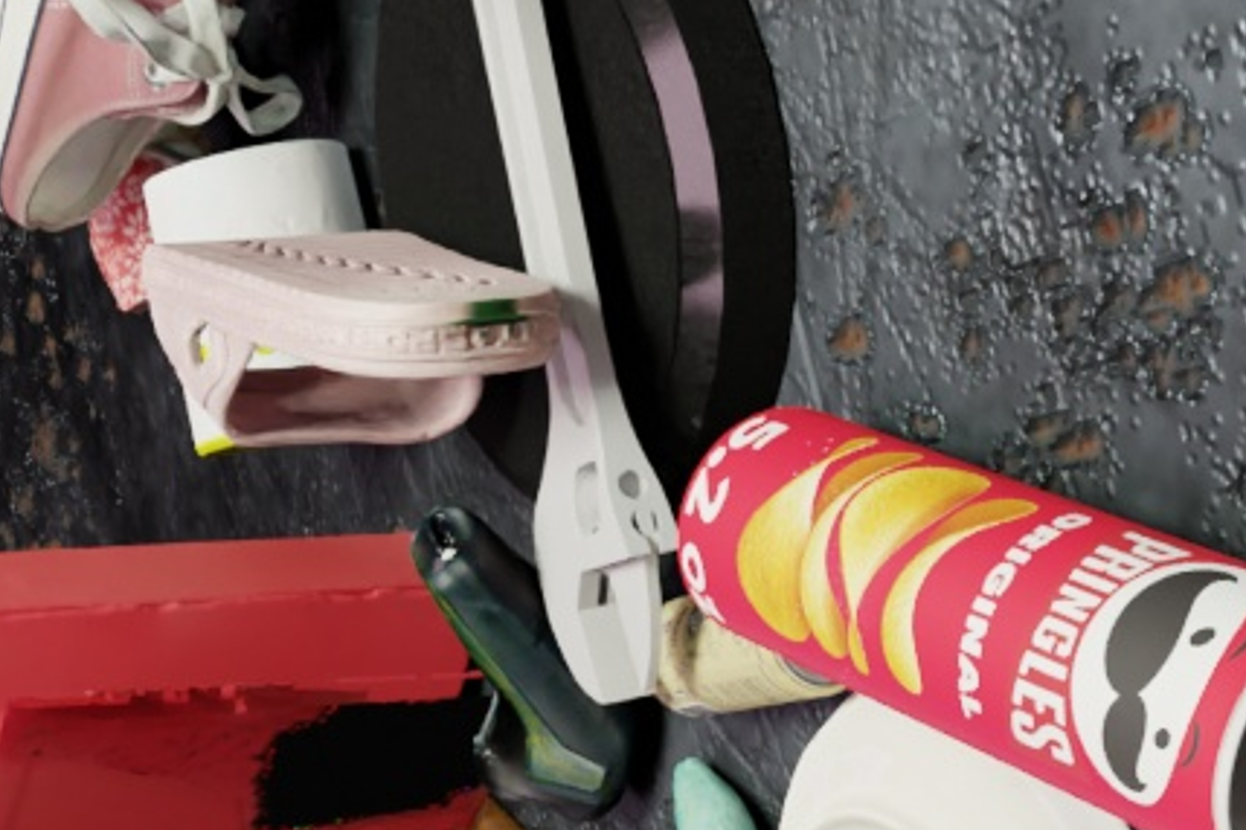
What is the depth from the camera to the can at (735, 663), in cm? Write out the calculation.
Edges: (667, 602), (834, 698)
Real size across the view ≈ 5.8 cm
Size in the image = sqrt((834 - 667)^2 + (698 - 602)^2) = 193 px
Focal length ≈ 2670 px
Distance from the camera = focal length * real size / size in the image = 2670 * 5.8 / 193 = 80.2 cm
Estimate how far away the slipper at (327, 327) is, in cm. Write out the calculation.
Edges: (154, 332), (559, 324)
Real size across the view ≈ 13.0 cm
Size in the image = sqrt((559 - 154)^2 + (332 - 324)^2) = 405 px
Distance from the camera = focal length * real size / size in the image = 2670 * 13.0 / 405 = 85.7 cm
